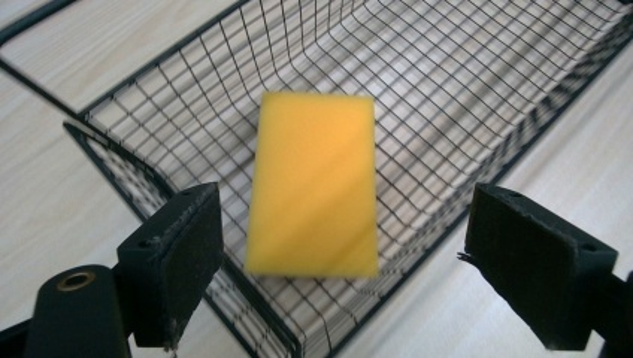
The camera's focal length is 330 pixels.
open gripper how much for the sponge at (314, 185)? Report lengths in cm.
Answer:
6.8 centimetres.
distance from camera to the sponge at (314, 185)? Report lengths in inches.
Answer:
7.0 inches.
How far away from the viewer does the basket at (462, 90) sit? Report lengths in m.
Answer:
0.233 metres.
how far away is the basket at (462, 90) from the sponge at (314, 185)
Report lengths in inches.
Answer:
5.4 inches.
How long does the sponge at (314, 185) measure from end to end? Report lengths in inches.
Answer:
4.2 inches.
